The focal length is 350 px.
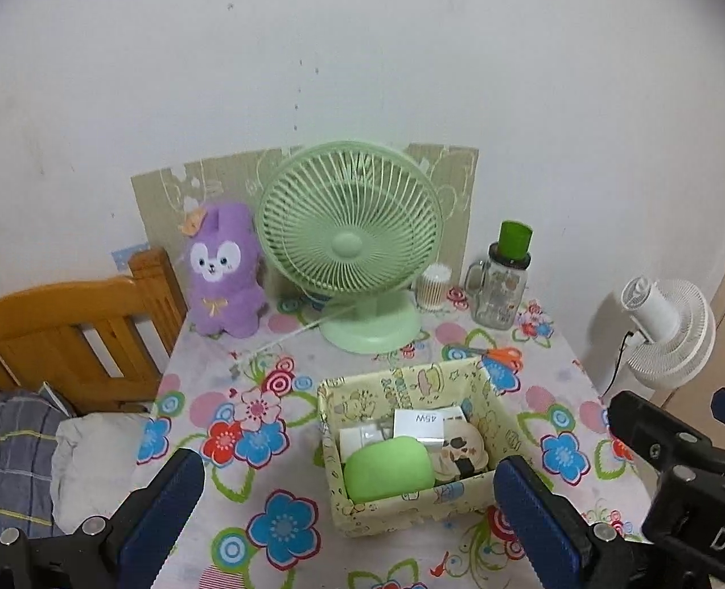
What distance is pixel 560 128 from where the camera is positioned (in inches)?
20.64

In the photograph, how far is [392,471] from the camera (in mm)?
311

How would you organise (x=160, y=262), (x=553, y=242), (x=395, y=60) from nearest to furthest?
(x=395, y=60) < (x=160, y=262) < (x=553, y=242)

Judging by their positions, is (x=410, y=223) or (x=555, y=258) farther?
(x=555, y=258)

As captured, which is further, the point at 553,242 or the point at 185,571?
the point at 553,242

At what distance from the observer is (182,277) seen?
0.612m

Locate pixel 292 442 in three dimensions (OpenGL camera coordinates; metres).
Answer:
(-0.089, -0.186, -0.408)

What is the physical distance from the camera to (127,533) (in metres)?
0.053

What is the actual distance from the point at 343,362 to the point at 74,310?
591 millimetres

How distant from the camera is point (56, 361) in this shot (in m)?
0.628

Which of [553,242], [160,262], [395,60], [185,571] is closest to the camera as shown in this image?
[185,571]

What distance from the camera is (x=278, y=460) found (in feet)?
1.268

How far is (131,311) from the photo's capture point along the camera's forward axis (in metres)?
0.593

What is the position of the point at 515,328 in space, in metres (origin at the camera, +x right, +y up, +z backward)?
(0.278, -0.053, -0.593)

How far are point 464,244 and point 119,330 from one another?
73.0cm

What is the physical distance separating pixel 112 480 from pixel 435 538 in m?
0.481

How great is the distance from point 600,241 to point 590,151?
0.225 metres

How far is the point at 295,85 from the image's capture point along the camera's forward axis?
45.8 cm

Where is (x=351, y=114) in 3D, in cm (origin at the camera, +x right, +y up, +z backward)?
(-1.4, 28.5, -49.8)

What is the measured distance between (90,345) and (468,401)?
827mm

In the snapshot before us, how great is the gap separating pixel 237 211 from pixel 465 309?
1.437 ft

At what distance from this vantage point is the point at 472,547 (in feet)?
0.959
